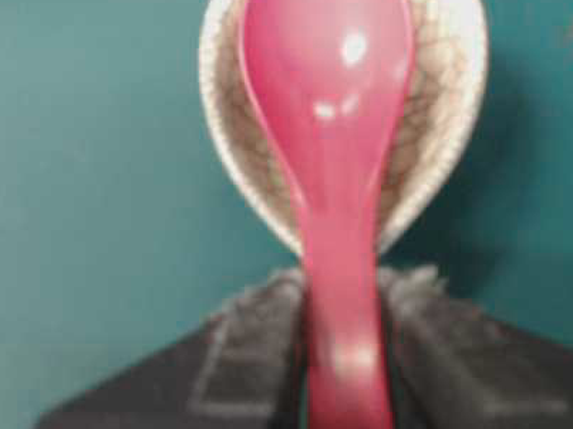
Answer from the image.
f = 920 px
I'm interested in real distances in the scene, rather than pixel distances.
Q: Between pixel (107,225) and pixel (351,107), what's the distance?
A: 6.5 centimeters
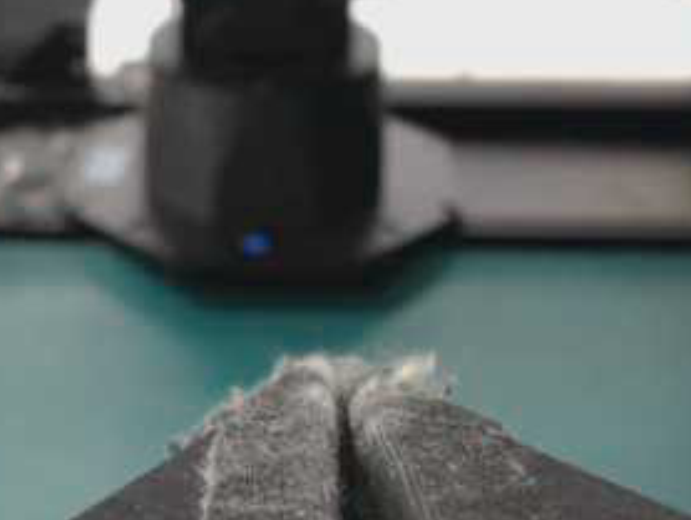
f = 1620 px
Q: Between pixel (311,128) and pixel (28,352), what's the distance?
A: 16.1 centimeters
